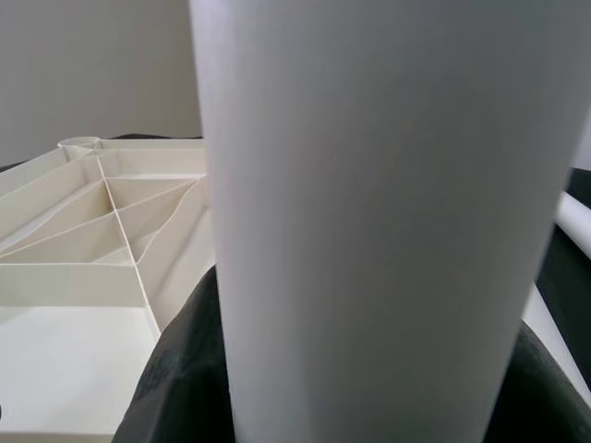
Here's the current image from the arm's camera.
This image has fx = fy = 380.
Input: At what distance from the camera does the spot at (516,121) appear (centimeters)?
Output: 4 centimeters
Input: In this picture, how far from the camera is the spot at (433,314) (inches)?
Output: 2 inches
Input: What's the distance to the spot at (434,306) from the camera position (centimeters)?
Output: 5 centimeters
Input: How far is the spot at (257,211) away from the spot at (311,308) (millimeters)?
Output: 16 millimeters
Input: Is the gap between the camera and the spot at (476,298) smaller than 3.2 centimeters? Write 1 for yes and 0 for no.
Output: 0
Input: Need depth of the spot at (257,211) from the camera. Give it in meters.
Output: 0.05 meters
